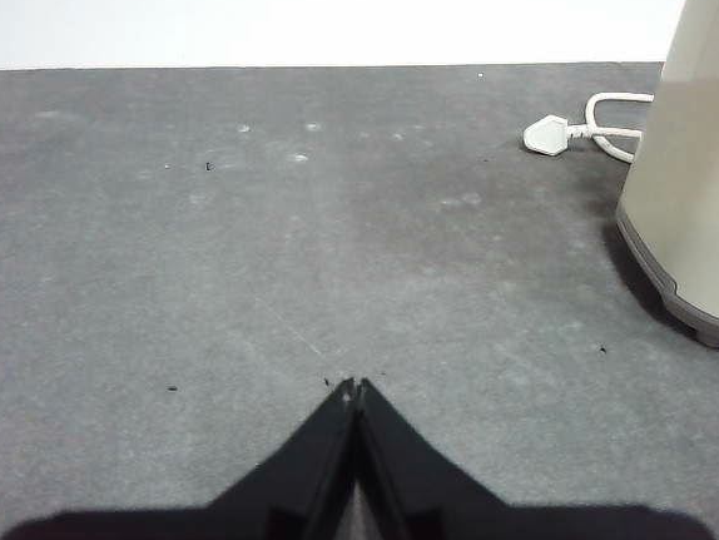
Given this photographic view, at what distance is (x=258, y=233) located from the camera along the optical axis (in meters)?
0.39

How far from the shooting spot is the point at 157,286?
1.099 ft

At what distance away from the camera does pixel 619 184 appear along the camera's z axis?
18.29 inches

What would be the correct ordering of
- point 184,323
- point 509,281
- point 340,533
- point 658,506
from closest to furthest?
point 340,533, point 658,506, point 184,323, point 509,281

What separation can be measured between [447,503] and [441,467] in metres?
0.01

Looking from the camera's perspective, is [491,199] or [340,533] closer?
[340,533]

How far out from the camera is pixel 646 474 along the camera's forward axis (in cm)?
24.1

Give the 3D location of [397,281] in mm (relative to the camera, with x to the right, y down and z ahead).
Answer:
(23, 7, 348)

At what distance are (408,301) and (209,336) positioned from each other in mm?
114

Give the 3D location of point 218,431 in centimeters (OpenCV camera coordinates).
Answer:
(-6.2, 7.2, 25.1)

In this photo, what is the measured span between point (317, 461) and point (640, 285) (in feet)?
1.04

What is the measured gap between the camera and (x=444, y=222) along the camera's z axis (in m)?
0.41

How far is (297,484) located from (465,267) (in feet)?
0.95

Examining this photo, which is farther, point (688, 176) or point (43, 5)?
point (43, 5)

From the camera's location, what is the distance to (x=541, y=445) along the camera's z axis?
25.1 centimetres

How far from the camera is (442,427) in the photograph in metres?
0.26

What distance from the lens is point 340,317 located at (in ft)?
1.04

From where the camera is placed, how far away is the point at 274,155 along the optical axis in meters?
0.49

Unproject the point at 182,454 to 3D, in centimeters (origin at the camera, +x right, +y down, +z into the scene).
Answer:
(-7.5, 7.8, 24.0)

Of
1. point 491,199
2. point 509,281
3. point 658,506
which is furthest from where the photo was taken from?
point 491,199

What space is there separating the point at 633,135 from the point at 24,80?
633 mm

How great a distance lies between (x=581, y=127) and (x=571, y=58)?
299 millimetres

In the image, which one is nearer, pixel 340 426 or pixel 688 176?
pixel 340 426
